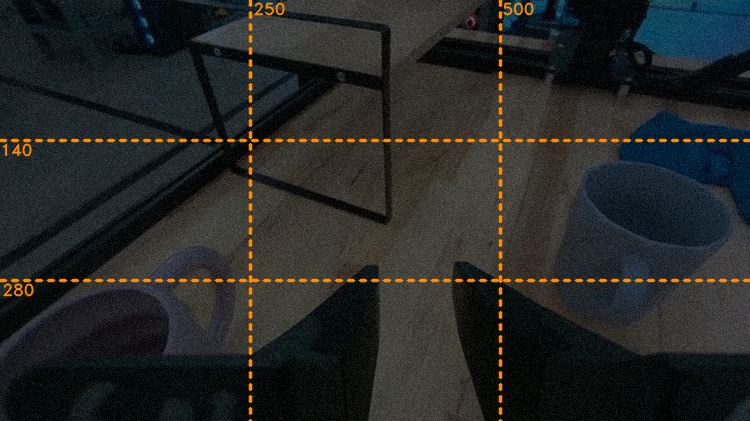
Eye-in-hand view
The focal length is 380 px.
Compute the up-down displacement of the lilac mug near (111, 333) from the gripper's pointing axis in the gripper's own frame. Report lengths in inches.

down by 2.9

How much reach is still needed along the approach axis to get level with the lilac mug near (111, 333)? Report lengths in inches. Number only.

2.7

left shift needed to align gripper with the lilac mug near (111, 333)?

Yes.

